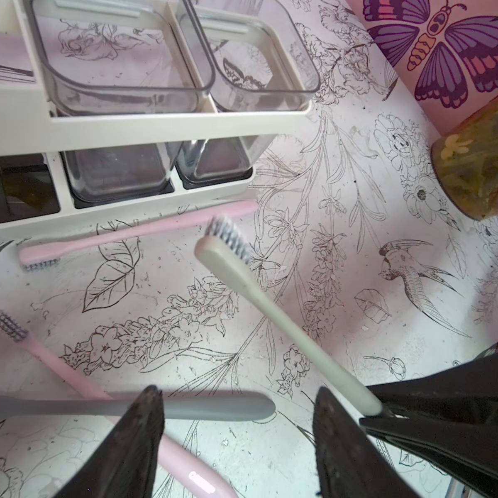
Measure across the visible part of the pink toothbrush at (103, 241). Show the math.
Real size ≈ 17.7 cm
Endpoints: (20, 260), (257, 209)
Size in the image = √((257 - 20)² + (260 - 209)²) = 242 px
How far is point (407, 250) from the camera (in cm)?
34.3
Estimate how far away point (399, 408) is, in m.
0.149
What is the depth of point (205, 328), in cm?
20.6
